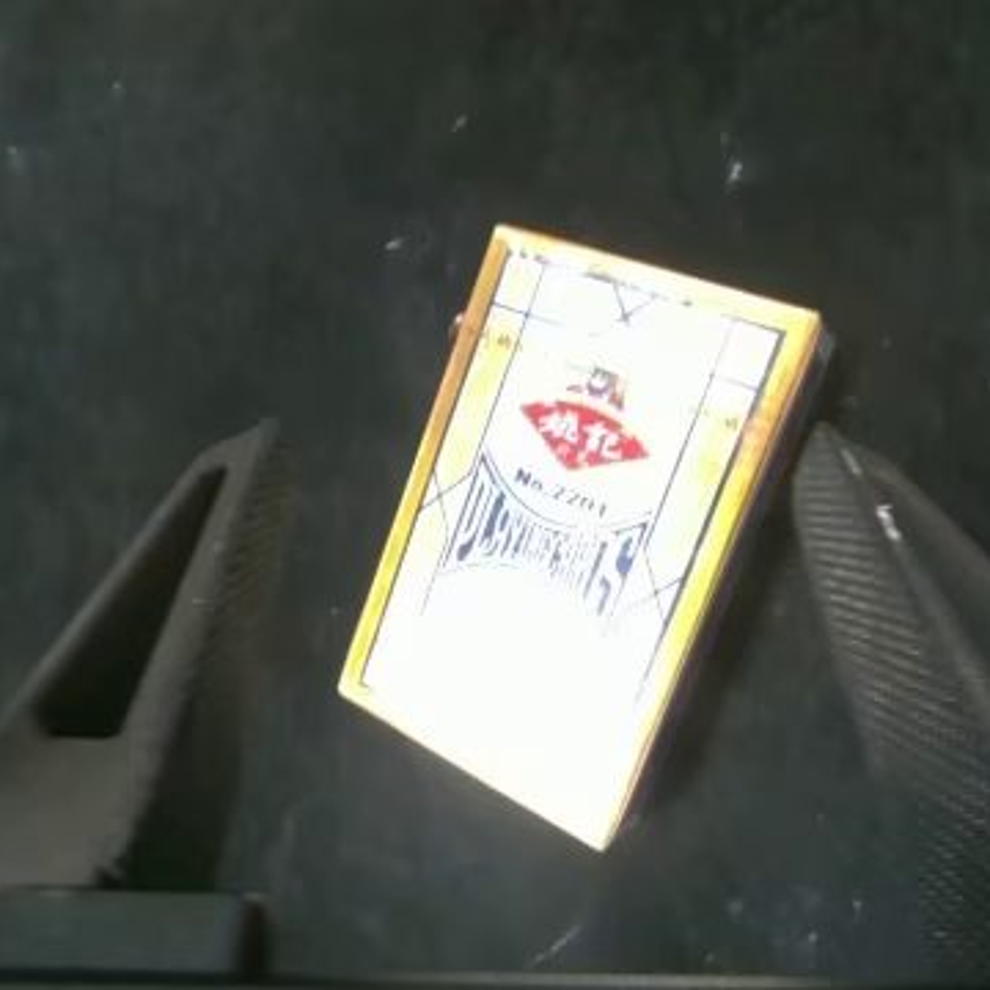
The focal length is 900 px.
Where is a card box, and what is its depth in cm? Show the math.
Pixel: (581, 573)
Edges: (492, 787), (671, 273)
Size in the image = sqrt((671 - 492)**2 + (787 - 273)**2) = 544 px
Actual size ~ 9.6 cm
Depth = focal length * actual size / size in the image = 900 * 9.6 / 544 = 15.9 cm
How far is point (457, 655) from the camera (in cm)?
16.7
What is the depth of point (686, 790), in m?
0.165
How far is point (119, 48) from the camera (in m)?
0.238
